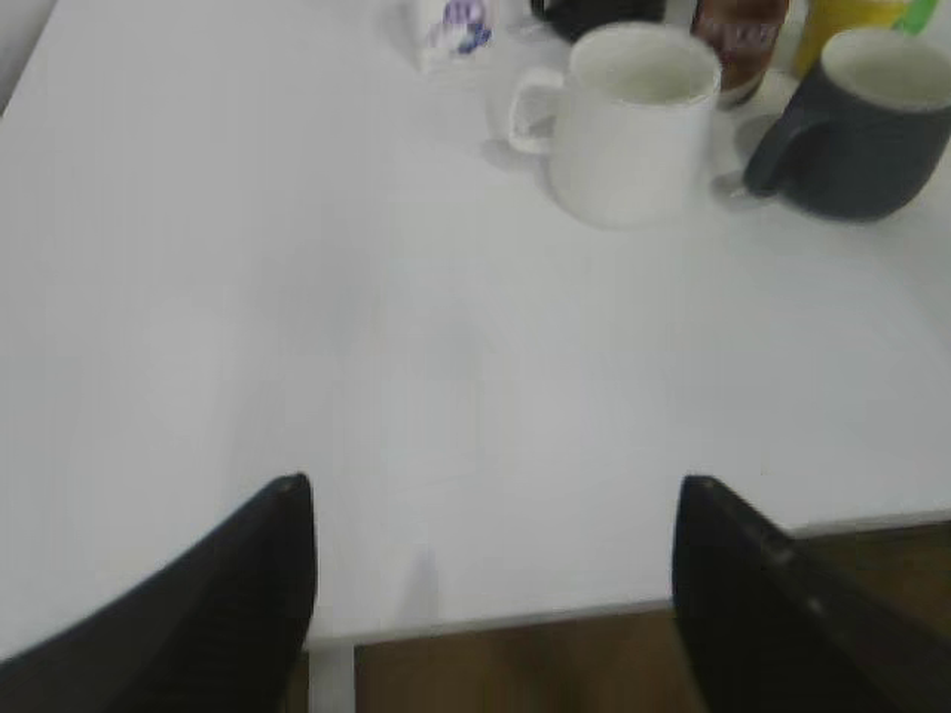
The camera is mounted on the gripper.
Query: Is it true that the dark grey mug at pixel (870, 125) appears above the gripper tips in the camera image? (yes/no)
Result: yes
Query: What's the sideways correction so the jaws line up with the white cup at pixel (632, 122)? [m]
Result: 0.076 meters right
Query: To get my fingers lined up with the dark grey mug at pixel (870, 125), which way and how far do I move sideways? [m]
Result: 0.204 meters right
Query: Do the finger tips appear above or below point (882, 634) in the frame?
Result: above
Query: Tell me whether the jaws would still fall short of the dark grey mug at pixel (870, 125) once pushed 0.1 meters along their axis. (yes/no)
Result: yes
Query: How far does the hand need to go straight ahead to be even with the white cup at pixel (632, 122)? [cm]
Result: 29.4 centimeters
